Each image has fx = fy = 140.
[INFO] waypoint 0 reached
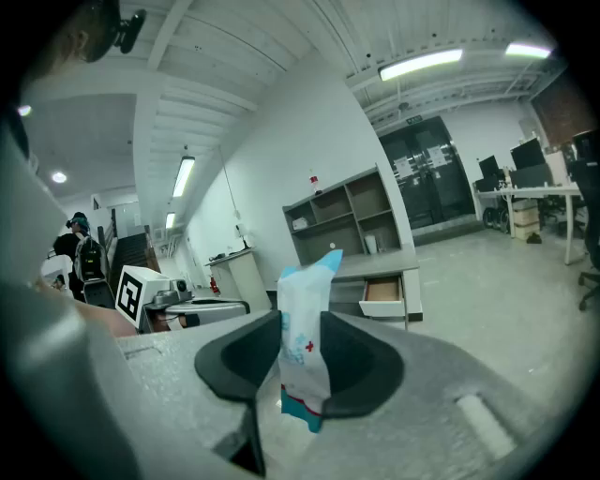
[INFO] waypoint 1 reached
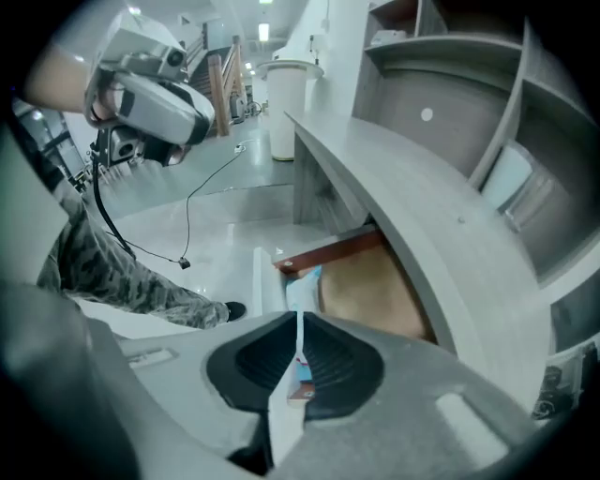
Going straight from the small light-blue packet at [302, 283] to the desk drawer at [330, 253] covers 6.1 cm.
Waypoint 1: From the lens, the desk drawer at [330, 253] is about 21.0 cm away.
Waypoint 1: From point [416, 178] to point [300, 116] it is 44.4 cm.
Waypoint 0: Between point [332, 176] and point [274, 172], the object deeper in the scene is point [274, 172].
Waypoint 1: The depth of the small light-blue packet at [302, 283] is 20.4 cm.
